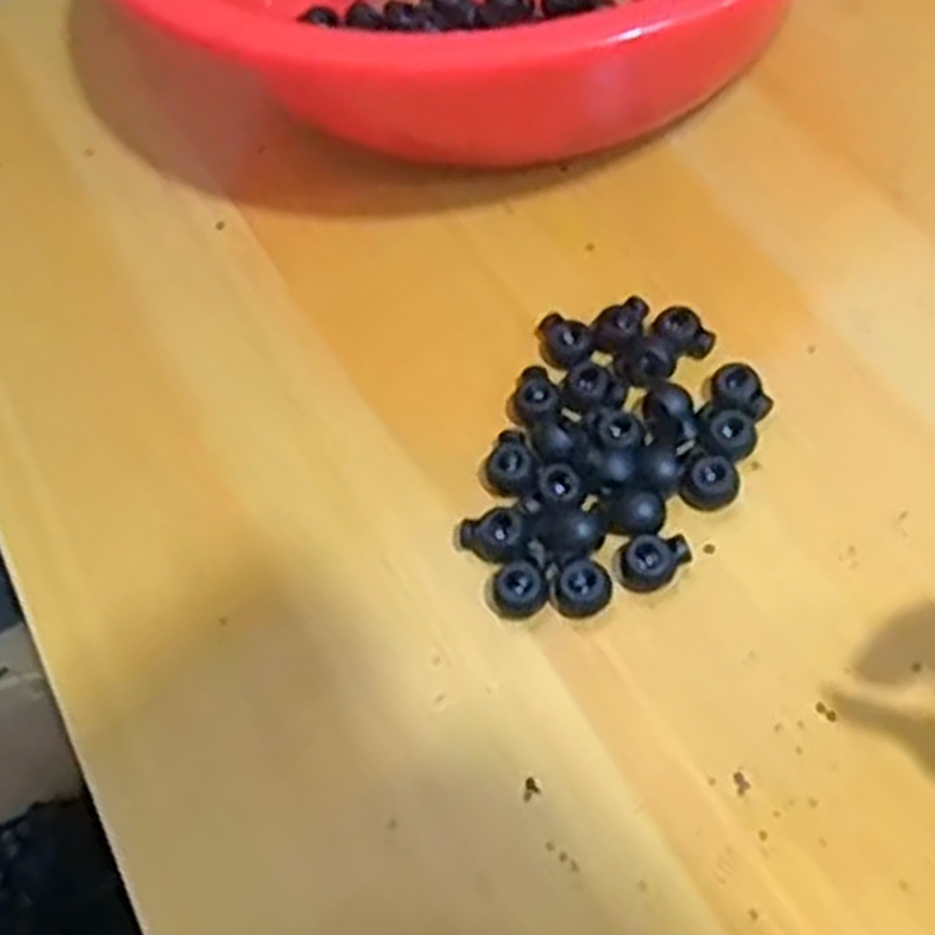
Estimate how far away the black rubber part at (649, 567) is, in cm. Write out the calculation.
Edges: (617, 557), (690, 557)
Physical size: about 2.3 cm
Size in pixels = 690 - 617 = 73 px
Focal length: about 1170 px
Distance = focal length * physical size / size in pixels = 1170 * 2.3 / 73 = 36.9 cm
